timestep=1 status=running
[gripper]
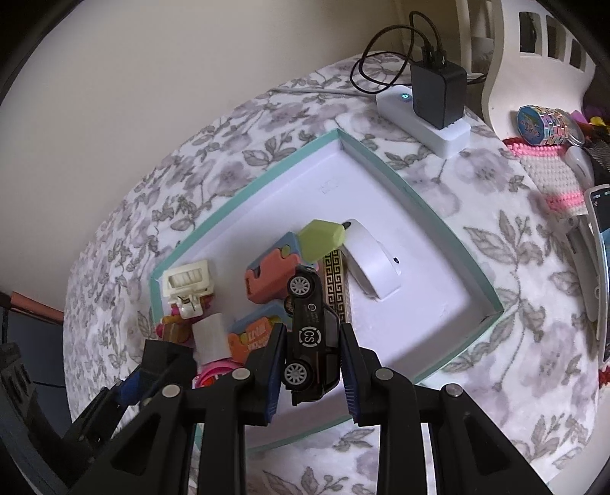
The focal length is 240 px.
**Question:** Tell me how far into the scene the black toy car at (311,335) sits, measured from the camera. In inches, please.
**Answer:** About 4.0 inches

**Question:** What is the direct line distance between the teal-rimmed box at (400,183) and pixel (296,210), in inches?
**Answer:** About 4.1 inches

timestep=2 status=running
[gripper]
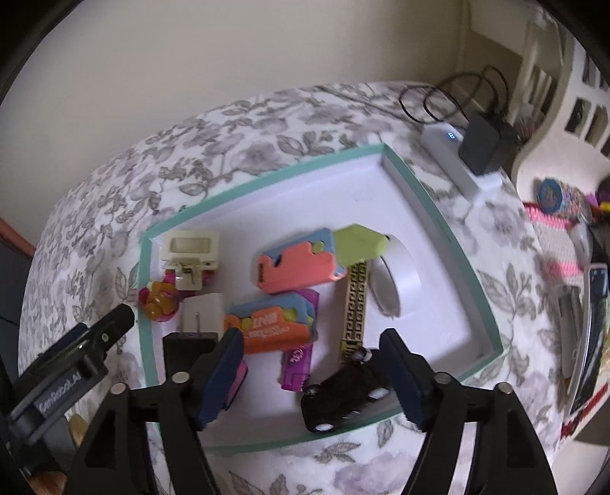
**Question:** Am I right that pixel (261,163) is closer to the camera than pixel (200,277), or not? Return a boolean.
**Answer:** False

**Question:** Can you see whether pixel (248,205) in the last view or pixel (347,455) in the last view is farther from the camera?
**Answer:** Pixel (248,205) in the last view

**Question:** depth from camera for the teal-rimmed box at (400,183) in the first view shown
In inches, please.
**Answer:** About 6.9 inches

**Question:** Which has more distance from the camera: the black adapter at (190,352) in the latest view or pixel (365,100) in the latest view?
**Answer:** Pixel (365,100) in the latest view

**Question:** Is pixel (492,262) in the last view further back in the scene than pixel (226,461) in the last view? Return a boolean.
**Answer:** True

